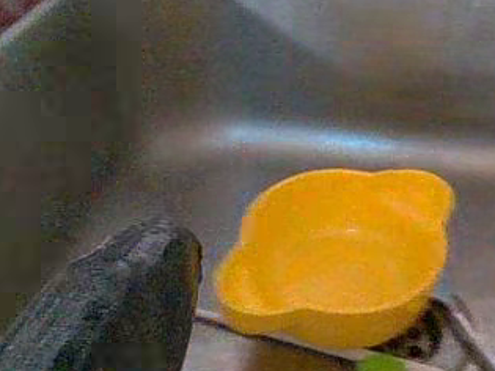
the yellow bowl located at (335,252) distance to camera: 35 centimetres
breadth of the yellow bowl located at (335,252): 10 centimetres
